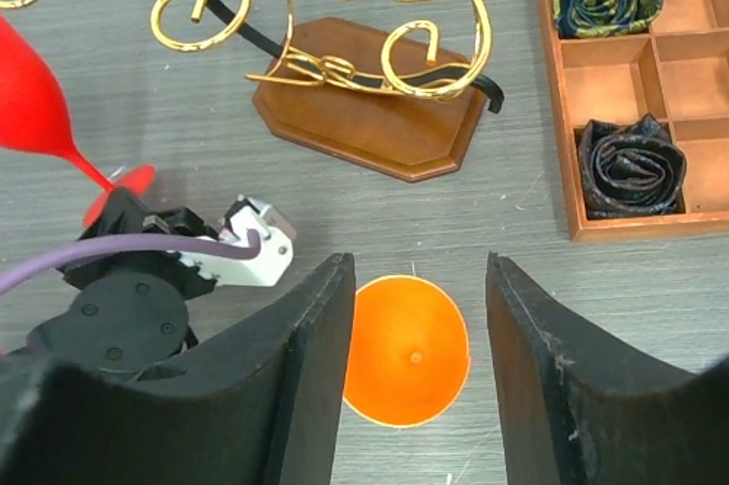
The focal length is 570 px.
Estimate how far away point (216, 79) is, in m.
0.584
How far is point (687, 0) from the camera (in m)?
0.564
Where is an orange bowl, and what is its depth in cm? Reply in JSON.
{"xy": [410, 345], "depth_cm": 42.3}
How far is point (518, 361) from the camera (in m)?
0.097
